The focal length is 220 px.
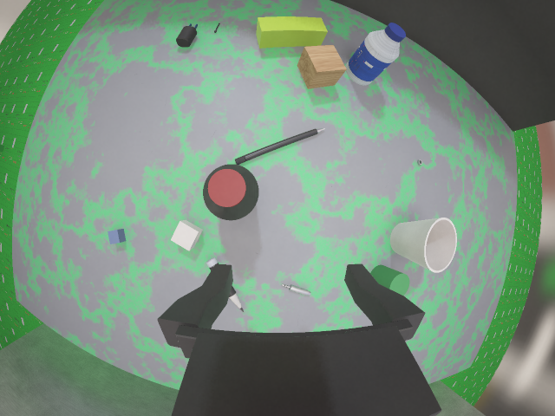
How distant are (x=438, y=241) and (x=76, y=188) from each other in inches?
24.27

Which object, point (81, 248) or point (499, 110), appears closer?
point (81, 248)

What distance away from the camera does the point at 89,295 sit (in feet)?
0.873

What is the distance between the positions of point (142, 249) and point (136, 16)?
0.491m

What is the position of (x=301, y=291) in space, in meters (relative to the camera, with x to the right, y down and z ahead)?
(0.036, 0.125, 0.309)

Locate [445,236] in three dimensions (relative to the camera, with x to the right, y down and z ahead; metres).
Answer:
(0.266, 0.045, 0.274)

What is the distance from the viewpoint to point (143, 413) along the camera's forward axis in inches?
10.22

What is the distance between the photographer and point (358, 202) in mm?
332

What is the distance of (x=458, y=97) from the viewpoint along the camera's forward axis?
38.2 centimetres

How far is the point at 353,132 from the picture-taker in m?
0.332

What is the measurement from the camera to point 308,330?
0.320 metres

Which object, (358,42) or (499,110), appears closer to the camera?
(358,42)

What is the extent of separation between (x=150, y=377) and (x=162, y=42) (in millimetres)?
632

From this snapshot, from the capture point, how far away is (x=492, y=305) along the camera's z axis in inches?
16.17

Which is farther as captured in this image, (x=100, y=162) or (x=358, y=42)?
(x=358, y=42)

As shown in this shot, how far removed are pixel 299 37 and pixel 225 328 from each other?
1.625 feet

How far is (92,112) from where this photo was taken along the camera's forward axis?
0.878 feet
